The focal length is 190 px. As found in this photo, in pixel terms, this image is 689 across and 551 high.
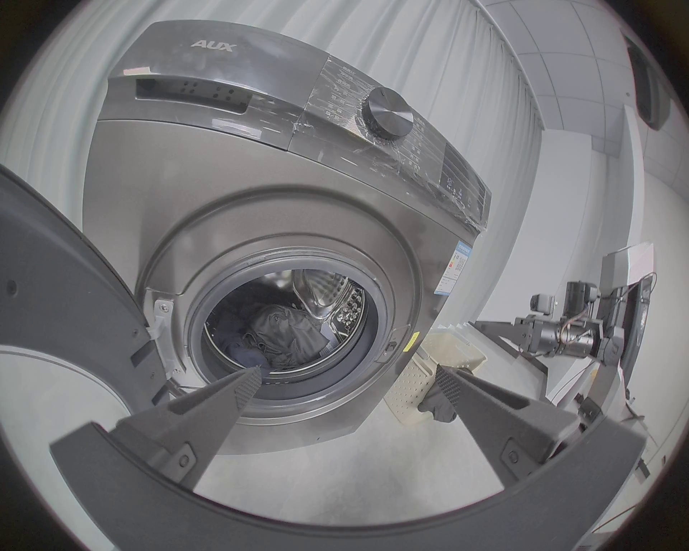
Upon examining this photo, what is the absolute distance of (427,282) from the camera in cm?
31.5

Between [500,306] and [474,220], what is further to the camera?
[500,306]

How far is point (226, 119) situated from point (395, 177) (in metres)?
0.182

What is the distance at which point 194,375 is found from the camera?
0.690 ft

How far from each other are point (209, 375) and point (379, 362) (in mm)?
320

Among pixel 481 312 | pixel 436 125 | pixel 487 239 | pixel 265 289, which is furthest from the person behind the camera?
pixel 481 312

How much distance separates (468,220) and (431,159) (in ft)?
0.443

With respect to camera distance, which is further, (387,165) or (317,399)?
(317,399)

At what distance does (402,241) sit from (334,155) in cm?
14.6

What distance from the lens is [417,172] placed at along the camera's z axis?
7.85 inches

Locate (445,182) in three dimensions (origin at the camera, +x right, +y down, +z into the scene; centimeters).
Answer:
(14.2, -13.0, 22.6)

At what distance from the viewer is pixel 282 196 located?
171 mm

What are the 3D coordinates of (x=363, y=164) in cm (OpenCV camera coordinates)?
(2.0, -11.6, 17.8)

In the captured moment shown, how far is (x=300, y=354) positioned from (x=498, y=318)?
8.063ft

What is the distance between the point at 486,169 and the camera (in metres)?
1.016

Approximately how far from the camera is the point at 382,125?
0.492 feet

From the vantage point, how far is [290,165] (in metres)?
0.155

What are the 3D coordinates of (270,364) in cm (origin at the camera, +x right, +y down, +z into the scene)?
(-17.2, 20.9, 39.0)

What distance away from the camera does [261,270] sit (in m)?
0.191

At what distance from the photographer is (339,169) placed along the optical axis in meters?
0.172

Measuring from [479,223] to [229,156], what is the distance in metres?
0.390

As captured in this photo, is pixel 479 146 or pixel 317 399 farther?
pixel 479 146

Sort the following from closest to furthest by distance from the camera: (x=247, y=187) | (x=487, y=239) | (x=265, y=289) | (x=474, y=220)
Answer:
(x=247, y=187)
(x=474, y=220)
(x=265, y=289)
(x=487, y=239)
